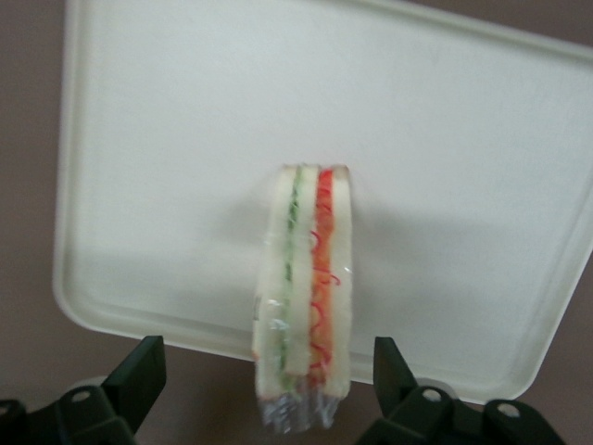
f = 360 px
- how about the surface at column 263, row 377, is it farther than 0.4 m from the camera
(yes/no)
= No
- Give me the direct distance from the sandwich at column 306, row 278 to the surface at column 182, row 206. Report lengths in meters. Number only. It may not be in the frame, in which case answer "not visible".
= 0.109
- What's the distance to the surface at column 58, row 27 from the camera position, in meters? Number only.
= 0.235
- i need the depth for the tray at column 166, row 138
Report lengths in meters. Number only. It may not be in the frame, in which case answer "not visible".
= 0.250
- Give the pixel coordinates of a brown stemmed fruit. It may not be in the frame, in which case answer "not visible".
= not visible
